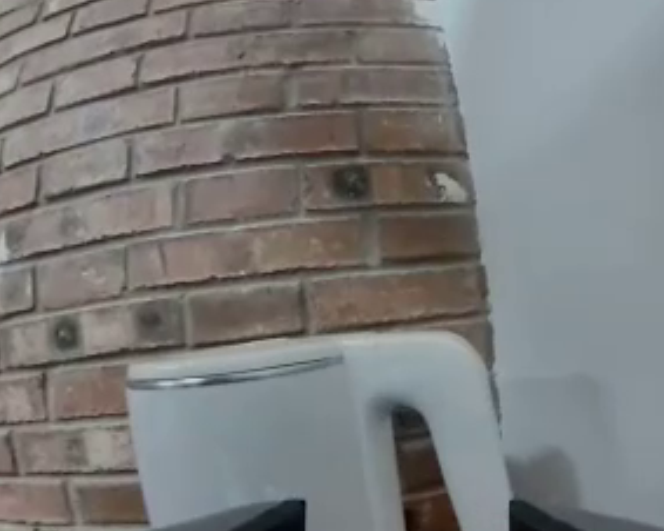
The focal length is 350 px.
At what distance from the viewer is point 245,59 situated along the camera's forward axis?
392mm

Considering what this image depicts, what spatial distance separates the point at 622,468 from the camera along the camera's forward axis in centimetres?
15.6

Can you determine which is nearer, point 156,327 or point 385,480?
point 385,480

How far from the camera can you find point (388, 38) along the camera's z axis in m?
0.400

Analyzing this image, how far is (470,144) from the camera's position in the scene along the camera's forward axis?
367 millimetres

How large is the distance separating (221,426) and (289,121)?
323 millimetres

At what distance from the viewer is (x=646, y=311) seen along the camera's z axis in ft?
0.494

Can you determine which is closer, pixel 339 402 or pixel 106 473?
pixel 339 402

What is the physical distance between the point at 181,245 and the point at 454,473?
1.048ft

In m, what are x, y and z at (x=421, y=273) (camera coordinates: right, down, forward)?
(0.089, 0.007, 0.349)

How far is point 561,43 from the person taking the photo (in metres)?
0.206

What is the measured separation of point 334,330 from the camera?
339 millimetres

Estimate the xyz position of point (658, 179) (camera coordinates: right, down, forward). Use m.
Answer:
(0.167, -0.054, 0.141)

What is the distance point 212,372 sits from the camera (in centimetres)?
14.5

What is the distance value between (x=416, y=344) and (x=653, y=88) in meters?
0.186

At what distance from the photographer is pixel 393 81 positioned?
0.389m

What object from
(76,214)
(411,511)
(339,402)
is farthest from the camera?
(76,214)

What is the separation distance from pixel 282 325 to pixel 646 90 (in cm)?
32.9

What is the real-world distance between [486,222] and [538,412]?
0.639 ft

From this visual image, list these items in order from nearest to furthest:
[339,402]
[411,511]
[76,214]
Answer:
[339,402] → [411,511] → [76,214]

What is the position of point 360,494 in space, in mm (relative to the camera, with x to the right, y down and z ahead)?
(10, 100, 136)

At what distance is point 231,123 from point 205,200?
0.088 meters
